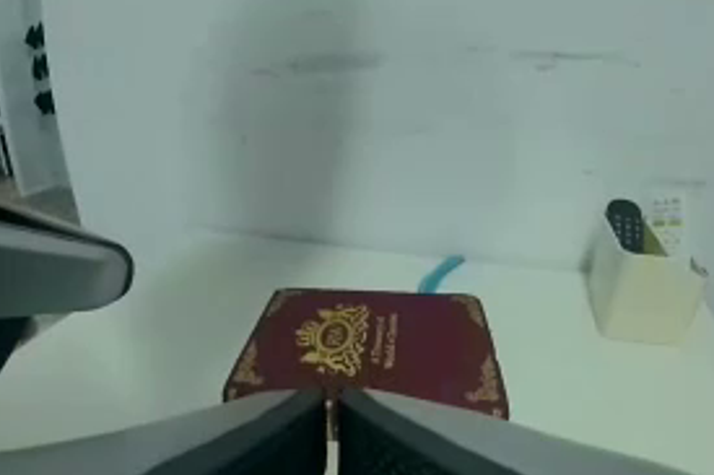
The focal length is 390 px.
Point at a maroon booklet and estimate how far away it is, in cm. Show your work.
Location: (372, 343)
Opposite edges: (251, 340), (497, 356)
Apparent size = sqrt((497 - 251)^2 + (356 - 340)^2) = 247 px
Actual size ≈ 21.5 cm
Depth = focal length * actual size / apparent size = 390 * 21.5 / 247 = 33.9 cm
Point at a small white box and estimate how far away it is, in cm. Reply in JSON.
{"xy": [647, 284], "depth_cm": 32.2}
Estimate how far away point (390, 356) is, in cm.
31.5
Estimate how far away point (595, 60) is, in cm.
40.5
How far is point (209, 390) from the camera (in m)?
0.343
